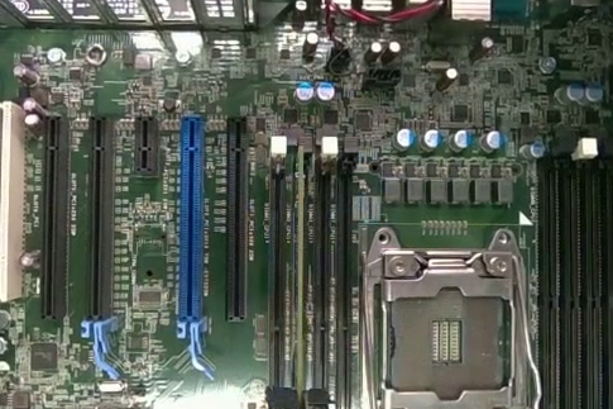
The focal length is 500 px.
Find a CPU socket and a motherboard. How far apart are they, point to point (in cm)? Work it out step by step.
CPU socket: at (448, 351), depth ≈ 22.8 cm
Motherboard: at (378, 218), depth ≈ 23.2 cm
Gap across the image ≈ 6.9 cm
Depth gap = 23.2 - 22.8 = 0.4 cm
Distance = √(gap across the image² + depth gap²) = √(6.9² + 0.4²) = 6.9 cm
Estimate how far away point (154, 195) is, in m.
0.23
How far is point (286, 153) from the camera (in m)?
0.21
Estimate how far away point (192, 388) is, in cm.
22.7
